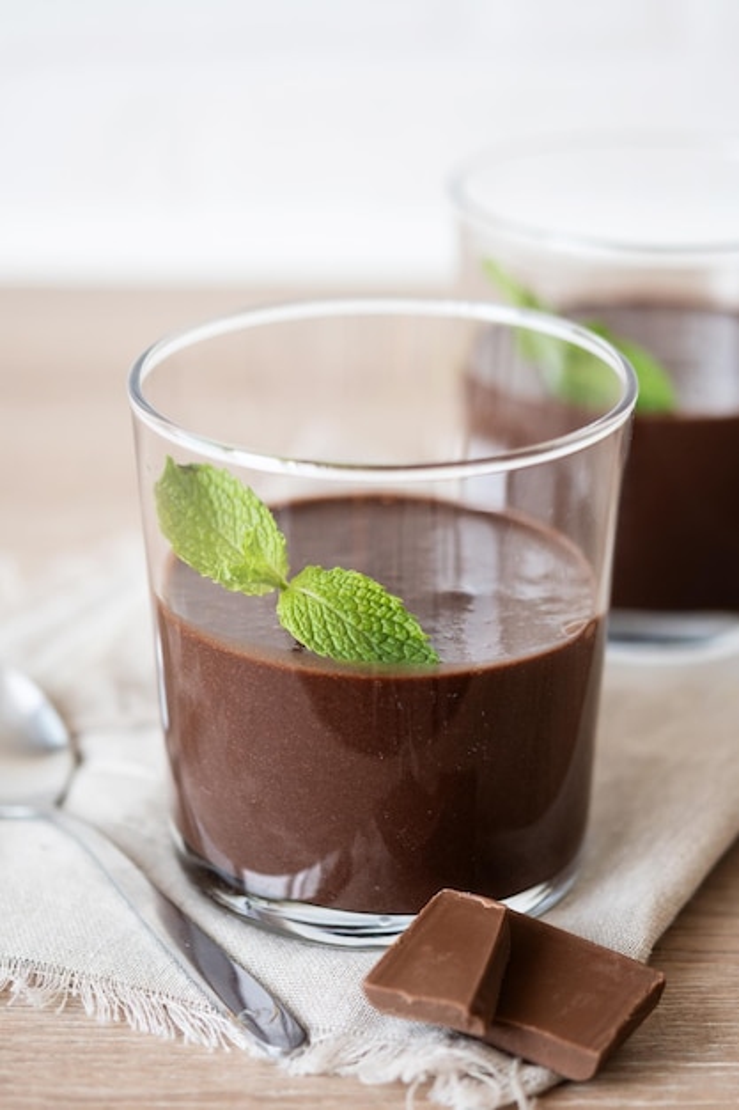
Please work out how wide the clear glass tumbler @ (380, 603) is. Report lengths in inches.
3.0 inches
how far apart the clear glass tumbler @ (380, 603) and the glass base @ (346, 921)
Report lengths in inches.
roughly 2.3 inches
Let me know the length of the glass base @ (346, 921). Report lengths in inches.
Somewhere around 2.4 inches.
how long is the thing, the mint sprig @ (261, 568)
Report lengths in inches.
About 2.2 inches.
